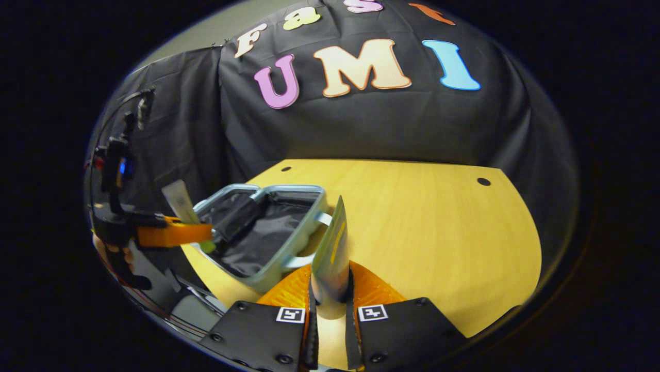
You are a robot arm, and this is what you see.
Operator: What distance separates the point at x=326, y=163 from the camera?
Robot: The point at x=326, y=163 sits about 756mm away.
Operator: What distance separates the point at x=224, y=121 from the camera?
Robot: The point at x=224, y=121 sits about 852mm away.
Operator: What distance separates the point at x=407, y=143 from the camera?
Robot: The point at x=407, y=143 sits about 588mm away.
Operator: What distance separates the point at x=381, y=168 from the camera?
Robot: The point at x=381, y=168 sits about 618mm away.
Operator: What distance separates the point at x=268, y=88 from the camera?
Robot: The point at x=268, y=88 sits about 624mm away.
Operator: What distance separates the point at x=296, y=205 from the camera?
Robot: The point at x=296, y=205 sits about 480mm away.
